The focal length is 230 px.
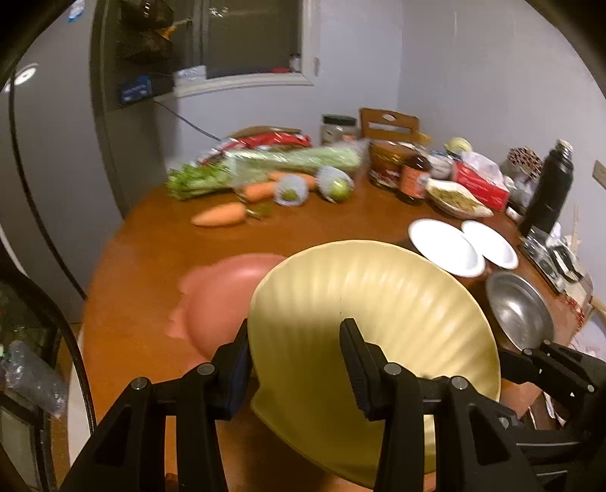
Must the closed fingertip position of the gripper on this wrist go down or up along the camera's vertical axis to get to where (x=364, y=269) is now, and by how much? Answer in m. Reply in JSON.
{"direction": "up", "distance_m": 0.031}

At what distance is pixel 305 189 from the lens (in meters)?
0.39

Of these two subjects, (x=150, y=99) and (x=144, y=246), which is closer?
(x=144, y=246)

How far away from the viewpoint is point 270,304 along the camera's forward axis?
0.12m

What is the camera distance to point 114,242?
32.3 centimetres

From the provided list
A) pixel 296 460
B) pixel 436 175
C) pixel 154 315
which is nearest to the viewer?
pixel 296 460

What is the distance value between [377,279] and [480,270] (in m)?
0.17

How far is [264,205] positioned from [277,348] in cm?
32.7

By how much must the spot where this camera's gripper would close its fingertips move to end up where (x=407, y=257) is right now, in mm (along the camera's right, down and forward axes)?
(75, -39, 21)

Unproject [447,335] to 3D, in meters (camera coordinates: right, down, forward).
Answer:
(0.100, 0.049, 0.130)

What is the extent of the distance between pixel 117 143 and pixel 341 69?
1254mm

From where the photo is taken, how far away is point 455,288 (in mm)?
134

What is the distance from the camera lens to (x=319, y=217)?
1.246 ft

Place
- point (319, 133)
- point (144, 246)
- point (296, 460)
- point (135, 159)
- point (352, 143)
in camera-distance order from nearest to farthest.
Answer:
1. point (296, 460)
2. point (144, 246)
3. point (352, 143)
4. point (135, 159)
5. point (319, 133)

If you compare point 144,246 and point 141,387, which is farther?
point 144,246

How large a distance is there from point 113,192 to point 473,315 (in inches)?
37.06

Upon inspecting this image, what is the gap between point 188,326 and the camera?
185 millimetres

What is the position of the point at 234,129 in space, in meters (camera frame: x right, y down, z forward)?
(-0.388, -0.789, 1.153)

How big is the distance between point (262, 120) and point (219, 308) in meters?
1.30

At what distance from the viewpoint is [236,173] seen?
39.9 centimetres

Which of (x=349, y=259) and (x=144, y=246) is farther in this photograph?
(x=144, y=246)

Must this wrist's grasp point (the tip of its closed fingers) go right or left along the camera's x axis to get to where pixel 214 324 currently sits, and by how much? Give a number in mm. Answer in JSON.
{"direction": "left", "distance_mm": 82}

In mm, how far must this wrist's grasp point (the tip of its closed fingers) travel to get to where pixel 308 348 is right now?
16

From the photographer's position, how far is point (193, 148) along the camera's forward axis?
3.744 ft

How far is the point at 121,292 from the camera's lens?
243 mm

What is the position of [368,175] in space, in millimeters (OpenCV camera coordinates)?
(172, -228, 546)

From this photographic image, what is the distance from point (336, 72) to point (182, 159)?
106.6 cm
